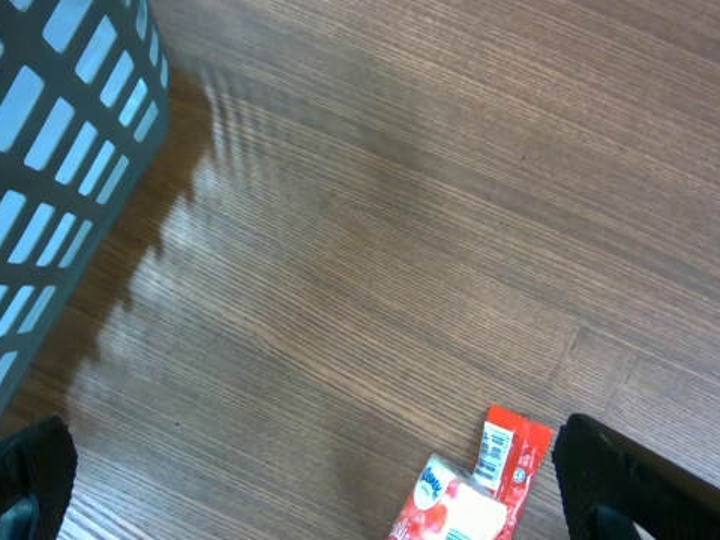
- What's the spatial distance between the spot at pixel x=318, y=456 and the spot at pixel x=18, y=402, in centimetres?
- 17.7 cm
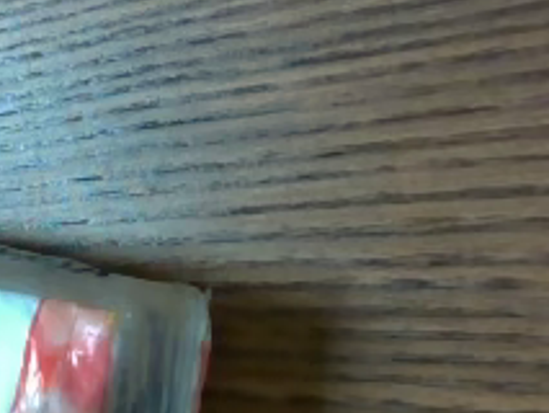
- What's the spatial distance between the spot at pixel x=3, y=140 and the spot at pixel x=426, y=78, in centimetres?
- 5.7 cm
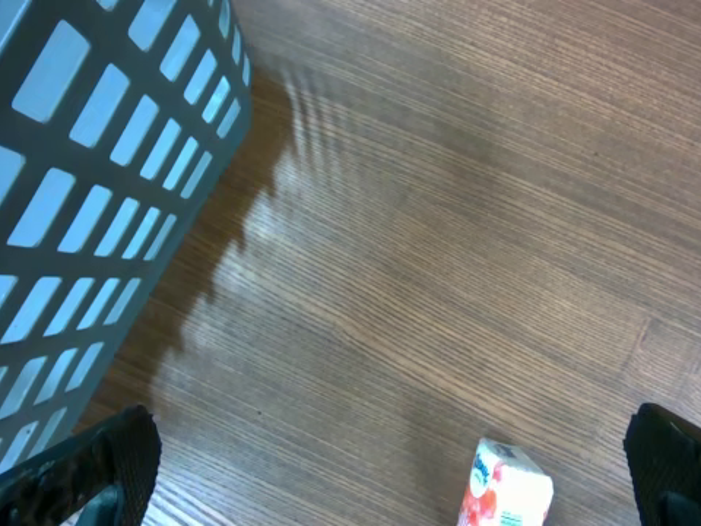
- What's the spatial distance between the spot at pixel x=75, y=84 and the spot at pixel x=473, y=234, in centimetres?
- 21.1 cm
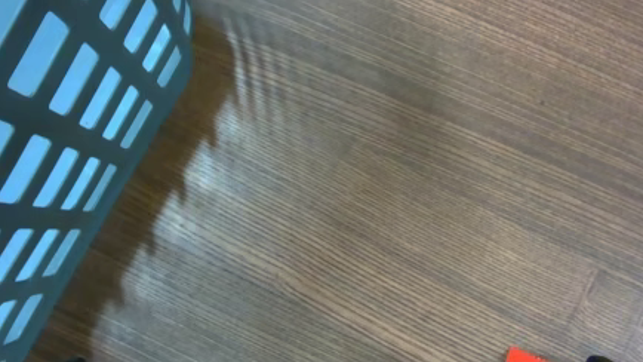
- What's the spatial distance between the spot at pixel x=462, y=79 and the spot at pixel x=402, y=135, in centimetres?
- 5.2 cm
